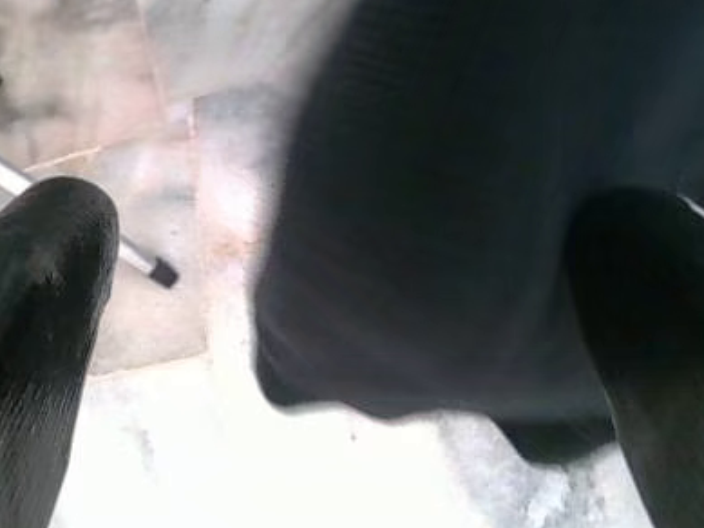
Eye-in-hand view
Prompt: How far do you reckon the glossy marble floor at <160, 216> is from point <596, 183>? Tell me briefly.
Response: Looks like 0.851 m.

Prompt: How far do you reckon point <641, 472> is from point <608, 319>? Tell me briefly.
Response: Looks like 0.017 m.

Prompt: How far do you reckon point <576, 237> is from point <683, 525>? Tell me briefly.
Response: Looks like 0.034 m.

Prompt: How far do you reckon point <433, 288> is from point <456, 402>? Tell me briefly.
Response: Looks like 0.032 m.

Prompt: From this vantage point, how far off is the glossy marble floor at <160, 216>? Tell me briefly.
Response: Depth: 0.898 m.

Prompt: Let me know the depth of point <683, 525>. Tell me briefly.
Response: It's about 0.079 m away.

Prompt: Find the distance between point <641, 472> and the camera. Tell me briefly.
Response: That's 0.087 m.

